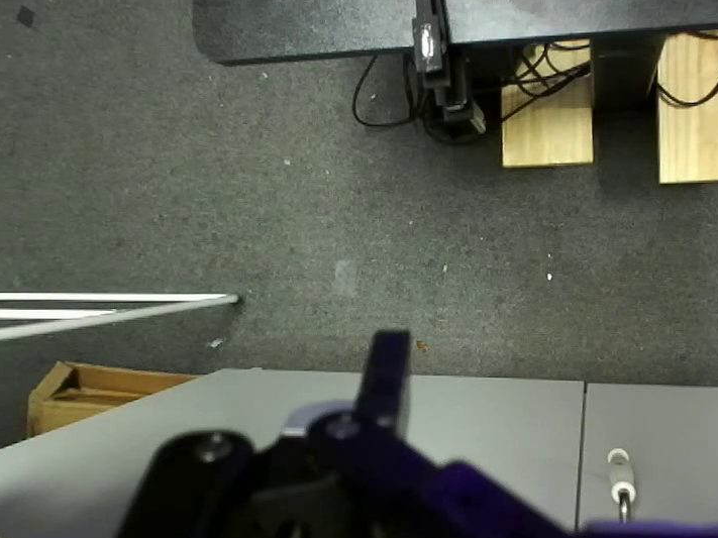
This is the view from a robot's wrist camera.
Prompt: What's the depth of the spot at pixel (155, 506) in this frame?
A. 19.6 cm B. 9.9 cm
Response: B. 9.9 cm

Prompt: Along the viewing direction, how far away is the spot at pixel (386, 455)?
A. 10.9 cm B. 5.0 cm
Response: A. 10.9 cm

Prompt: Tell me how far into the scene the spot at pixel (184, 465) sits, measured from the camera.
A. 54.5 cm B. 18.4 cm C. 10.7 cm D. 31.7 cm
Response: C. 10.7 cm

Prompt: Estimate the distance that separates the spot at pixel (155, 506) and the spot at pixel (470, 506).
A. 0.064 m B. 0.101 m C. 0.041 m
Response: C. 0.041 m

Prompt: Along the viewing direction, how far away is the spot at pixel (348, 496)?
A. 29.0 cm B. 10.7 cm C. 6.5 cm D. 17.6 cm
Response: B. 10.7 cm

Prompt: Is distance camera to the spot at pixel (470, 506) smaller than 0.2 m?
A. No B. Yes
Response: B. Yes

